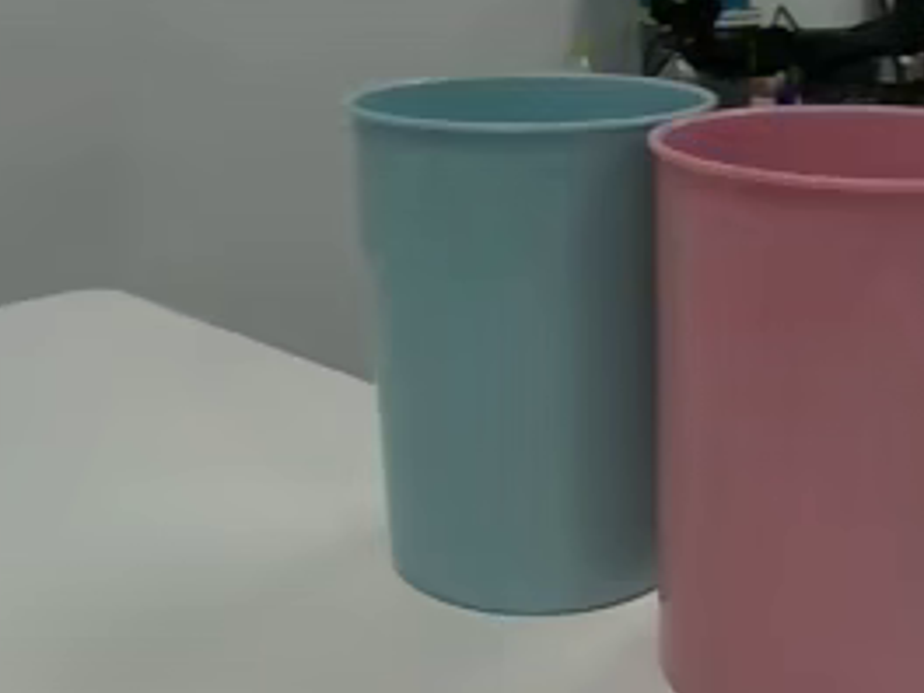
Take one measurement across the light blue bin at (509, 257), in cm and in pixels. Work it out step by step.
Physical size ≈ 26.5 cm
Edge pixels: (532, 78), (532, 610)
Size in pixels = 610 - 78 = 532 px
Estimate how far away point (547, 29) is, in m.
2.098
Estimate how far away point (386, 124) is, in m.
0.557
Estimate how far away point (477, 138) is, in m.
0.540
